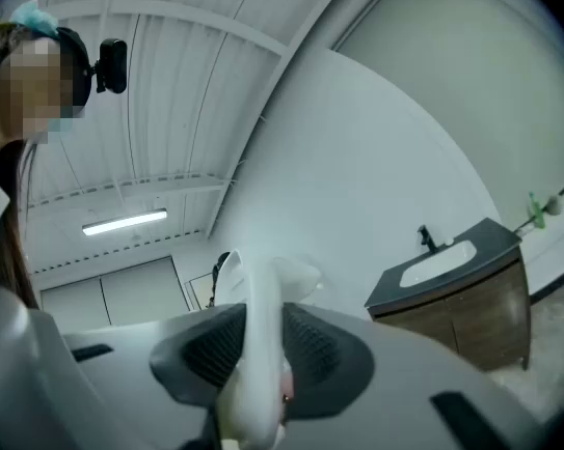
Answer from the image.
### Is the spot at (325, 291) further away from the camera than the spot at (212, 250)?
no

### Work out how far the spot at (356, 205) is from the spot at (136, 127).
approximately 209 centimetres

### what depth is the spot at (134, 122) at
approximately 93 centimetres

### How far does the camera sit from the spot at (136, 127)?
approximately 97 centimetres

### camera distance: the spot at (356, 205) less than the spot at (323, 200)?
yes

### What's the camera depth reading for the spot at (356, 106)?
approximately 95 centimetres

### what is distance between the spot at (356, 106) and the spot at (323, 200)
approximately 79 centimetres

